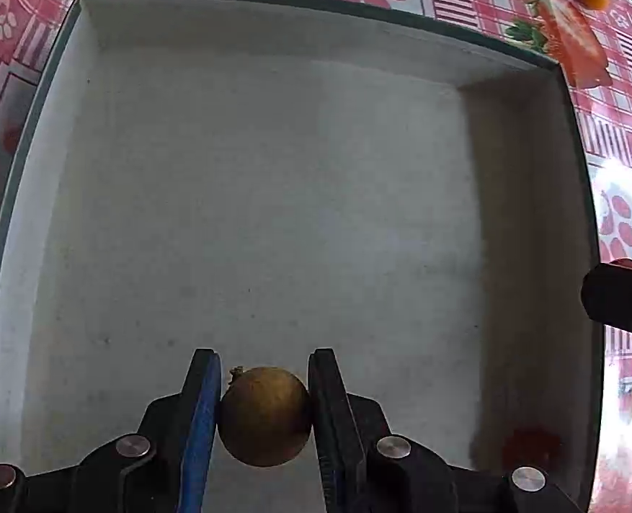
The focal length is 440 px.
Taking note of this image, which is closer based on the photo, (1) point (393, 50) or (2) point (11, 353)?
(2) point (11, 353)

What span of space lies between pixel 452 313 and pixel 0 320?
160 mm

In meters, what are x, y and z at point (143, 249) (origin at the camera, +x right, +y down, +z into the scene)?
(-0.062, -0.002, 0.151)

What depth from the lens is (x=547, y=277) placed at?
6.75 inches

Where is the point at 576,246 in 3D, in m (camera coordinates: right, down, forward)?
(0.105, -0.003, 0.157)

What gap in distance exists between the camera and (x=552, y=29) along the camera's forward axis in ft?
0.71

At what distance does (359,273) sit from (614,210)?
146 mm

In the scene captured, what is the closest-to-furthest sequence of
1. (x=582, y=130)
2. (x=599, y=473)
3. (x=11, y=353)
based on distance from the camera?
(x=11, y=353), (x=599, y=473), (x=582, y=130)

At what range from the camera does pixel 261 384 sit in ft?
0.36

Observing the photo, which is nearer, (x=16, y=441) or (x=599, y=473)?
(x=16, y=441)

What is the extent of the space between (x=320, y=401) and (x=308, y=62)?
142mm

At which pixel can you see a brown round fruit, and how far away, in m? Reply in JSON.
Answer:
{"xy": [264, 417], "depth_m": 0.106}

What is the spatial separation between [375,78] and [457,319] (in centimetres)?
10.7

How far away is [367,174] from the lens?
0.17 m

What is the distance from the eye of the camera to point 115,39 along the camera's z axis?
0.533 ft

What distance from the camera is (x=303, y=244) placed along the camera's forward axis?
160 millimetres

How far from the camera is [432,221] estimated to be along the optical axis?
0.17 m

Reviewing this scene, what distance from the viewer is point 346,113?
0.18 meters

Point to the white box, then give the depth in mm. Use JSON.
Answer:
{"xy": [290, 45], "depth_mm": 175}
